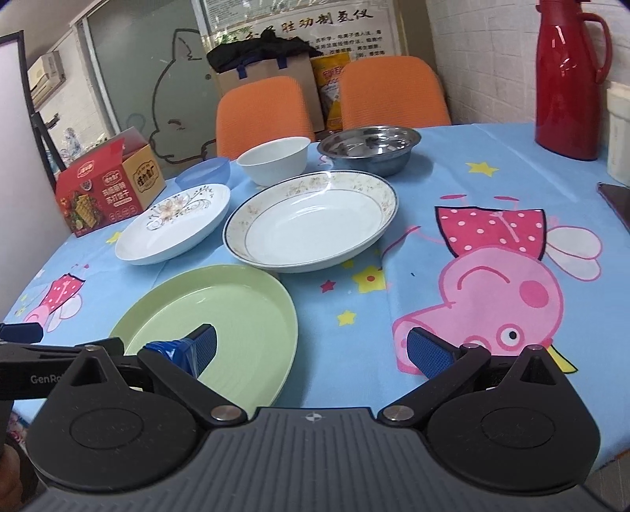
Need depth of the red biscuit box near (106, 189) from the camera. In centimeters, please. No need to be exact. Spell it out.
Answer:
Forty-five centimetres
Which is nearest the camera out of the gold-rimmed deep plate near (311, 225) and the white flowered plate near (173, 225)?
Answer:
The gold-rimmed deep plate
how much deeper in the frame is the spot at (221, 39) than the spot at (148, 455)
In centimeters, please. No need to be exact. Spell it out.
Answer:
One hundred seven centimetres
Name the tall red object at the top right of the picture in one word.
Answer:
Jug
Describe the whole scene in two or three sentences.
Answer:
A table with a light blue cartoon-pig tablecloth holds several plates and bowls, a red box and a tall red jug. Two orange chairs stand behind it, with a cardboard box and a glass partition in the background. A black gripper with two jaws reaches in from the bottom of the picture.
Quick one: depth of the green plate near (221, 319)? In centimeters, please. No need to be exact. Spell it out.
Answer:
Twenty-three centimetres
